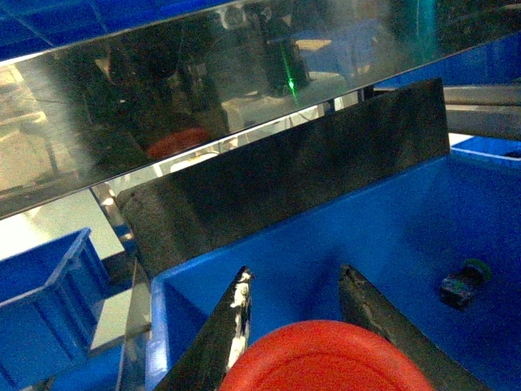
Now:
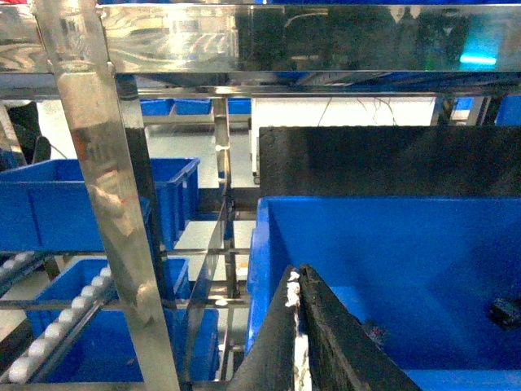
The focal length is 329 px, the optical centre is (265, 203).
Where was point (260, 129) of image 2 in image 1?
[119, 196]
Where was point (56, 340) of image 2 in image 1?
out of view
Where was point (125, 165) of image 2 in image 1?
out of view
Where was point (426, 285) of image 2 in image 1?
hidden
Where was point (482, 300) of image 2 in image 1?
[428, 278]
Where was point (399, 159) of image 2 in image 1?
[295, 169]
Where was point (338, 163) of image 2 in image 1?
[229, 200]
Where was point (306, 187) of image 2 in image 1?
[204, 241]
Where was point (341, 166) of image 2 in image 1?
[234, 202]
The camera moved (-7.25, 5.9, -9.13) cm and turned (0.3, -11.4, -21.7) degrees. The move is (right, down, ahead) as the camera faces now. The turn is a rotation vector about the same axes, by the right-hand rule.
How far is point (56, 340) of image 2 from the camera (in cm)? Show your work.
Match in image 1: out of view, so can't triangulate
Depth by eye ≈ 47.4 cm
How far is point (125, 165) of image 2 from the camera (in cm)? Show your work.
Match in image 1: out of view, so can't triangulate
Depth by eye ≈ 21.3 cm
